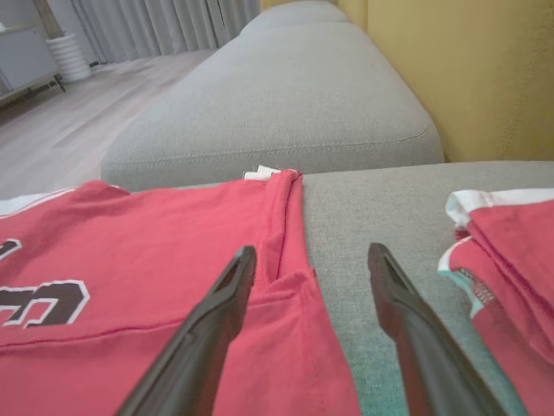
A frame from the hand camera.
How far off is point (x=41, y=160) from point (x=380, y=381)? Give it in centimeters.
It's about 179.3 cm.

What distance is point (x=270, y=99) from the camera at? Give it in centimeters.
That's 48.3 cm.

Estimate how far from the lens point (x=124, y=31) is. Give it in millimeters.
Looks like 3244 mm.

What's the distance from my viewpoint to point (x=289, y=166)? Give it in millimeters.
Its depth is about 406 mm.

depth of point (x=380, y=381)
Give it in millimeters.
I'd say 112 mm.

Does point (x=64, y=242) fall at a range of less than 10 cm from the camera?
nope

